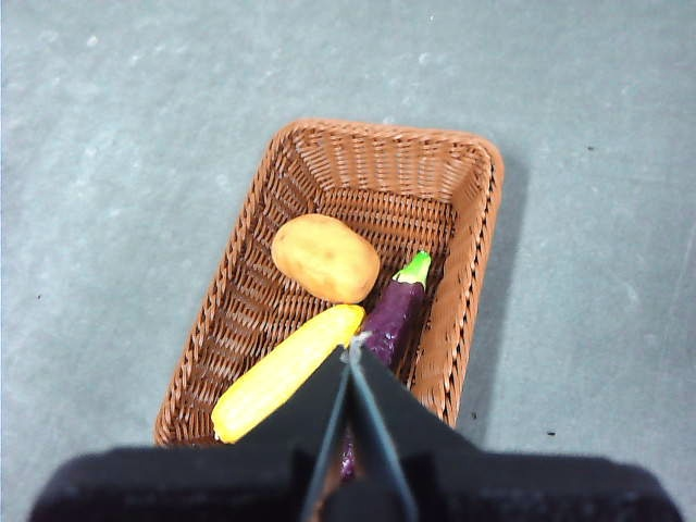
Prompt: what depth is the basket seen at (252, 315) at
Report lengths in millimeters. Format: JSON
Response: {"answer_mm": 391}

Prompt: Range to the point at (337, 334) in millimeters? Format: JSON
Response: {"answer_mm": 352}

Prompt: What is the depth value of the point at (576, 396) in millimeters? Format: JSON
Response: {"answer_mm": 351}

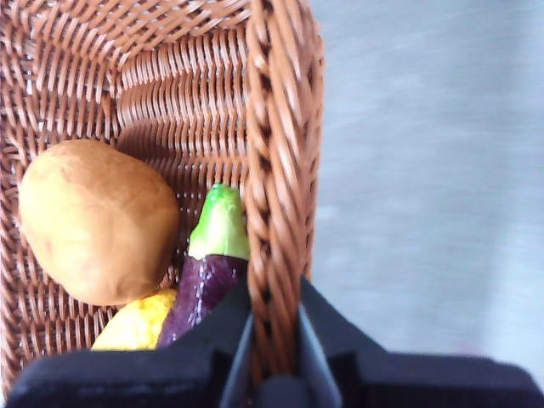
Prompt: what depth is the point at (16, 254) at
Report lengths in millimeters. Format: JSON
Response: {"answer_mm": 204}

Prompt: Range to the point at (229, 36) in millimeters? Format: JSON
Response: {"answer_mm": 183}

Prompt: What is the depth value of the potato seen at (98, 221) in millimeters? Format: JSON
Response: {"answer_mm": 160}

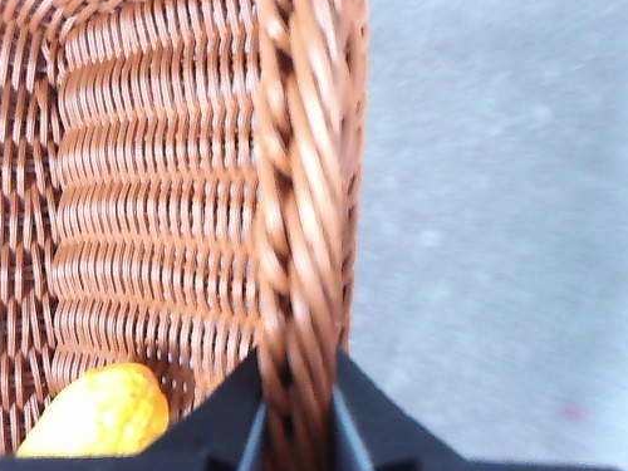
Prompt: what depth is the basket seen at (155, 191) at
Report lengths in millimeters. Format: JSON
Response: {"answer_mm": 202}

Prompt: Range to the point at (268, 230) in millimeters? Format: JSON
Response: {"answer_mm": 97}

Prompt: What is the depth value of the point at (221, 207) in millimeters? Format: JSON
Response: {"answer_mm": 183}

